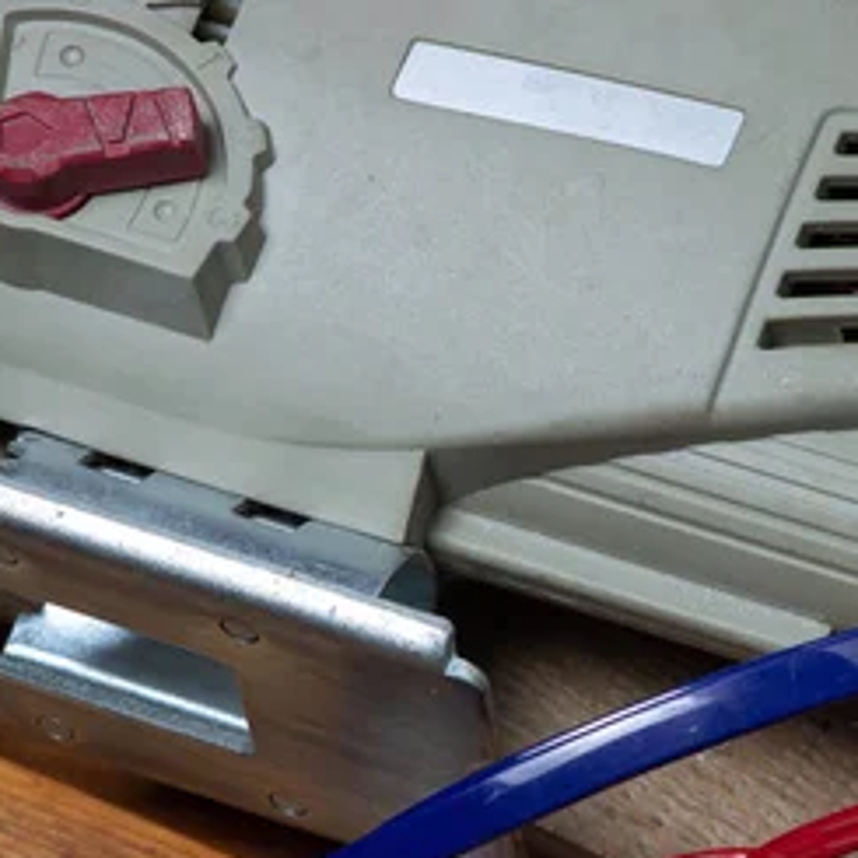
**At what distance from the camera does the gray plastic housing located at [782, 530] appear?**
57.6 centimeters

**At what distance from the camera does the white label sticker appear?**
59.2 centimeters

**In the real world, how wide is the white label sticker?**
0.9 centimeters

**How long is the white label sticker, as best you can tell?**
5.0 centimeters

